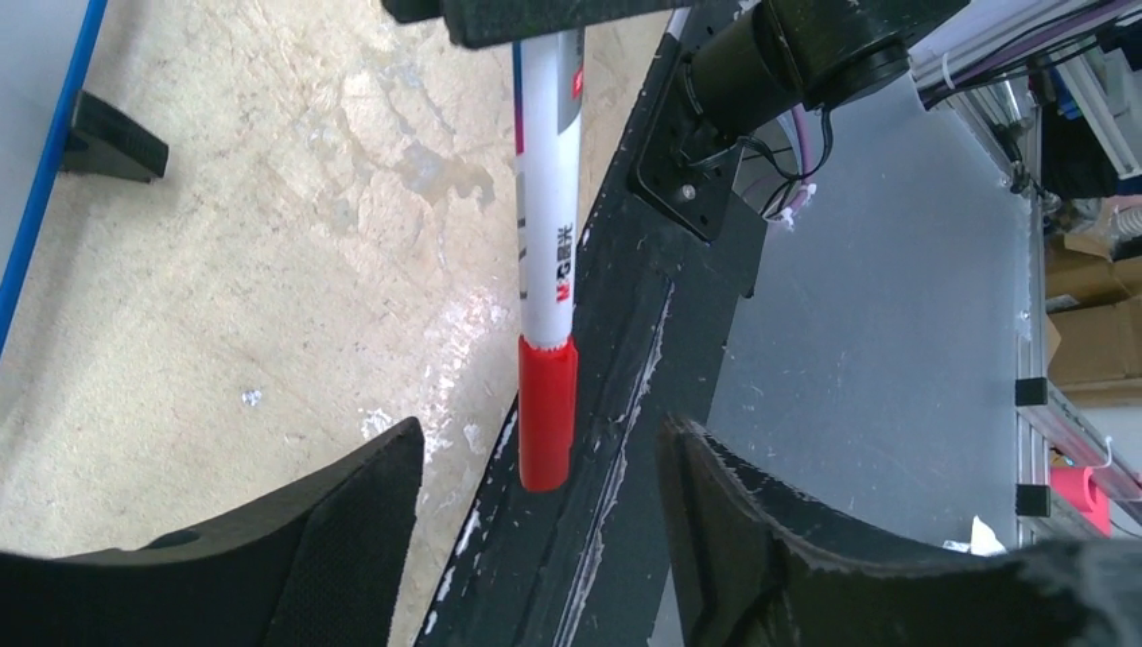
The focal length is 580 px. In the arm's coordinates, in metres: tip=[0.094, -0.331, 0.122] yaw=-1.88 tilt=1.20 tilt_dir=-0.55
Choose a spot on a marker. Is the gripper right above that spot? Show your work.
Marker: pixel (548, 54)
Going straight down, the gripper lands at: (413, 451)
Offset right in the picture: about -0.044 m, ignoring height (the point only appears right of the landing spot because of the viewpoint)
Offset up in the picture: about 0.037 m
Picture right, in the arm's axes = (cos(yaw), sin(yaw)) = (cos(-1.88), sin(-1.88)) = (-0.304, -0.953)
Picture up, in the arm's axes = (-sin(yaw), cos(yaw)) = (0.953, -0.304)
Move = offset right * picture right + offset up * picture up = -0.044 * (-0.304, -0.953) + 0.037 * (0.953, -0.304) = (0.049, 0.031) m
Goal = tip + move = (0.094, -0.331) + (0.049, 0.031) = (0.143, -0.300) m
Distance to move = sqrt(0.049^2 + 0.031^2) = 0.058 m
Lined up (within 0.02 m)? 0.058 >= 0.02, so no
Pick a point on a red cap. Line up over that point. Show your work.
Red cap: pixel (548, 367)
Going straight down, the gripper lands at: (413, 451)
Offset right in the picture: about -0.021 m, ignoring height (the point only appears right of the landing spot because of the viewpoint)
Offset up in the picture: about 0.005 m
Picture right, in the arm's axes = (cos(yaw), sin(yaw)) = (cos(-1.88), sin(-1.88)) = (-0.304, -0.953)
Picture up, in the arm's axes = (-sin(yaw), cos(yaw)) = (0.953, -0.304)
Move = offset right * picture right + offset up * picture up = -0.021 * (-0.304, -0.953) + 0.005 * (0.953, -0.304) = (0.011, 0.018) m
Goal = tip + move = (0.094, -0.331) + (0.011, 0.018) = (0.105, -0.313) m
Distance to move = sqrt(0.011^2 + 0.018^2) = 0.021 m
Already lined up (within 0.02 m)? 0.021 >= 0.02, so no
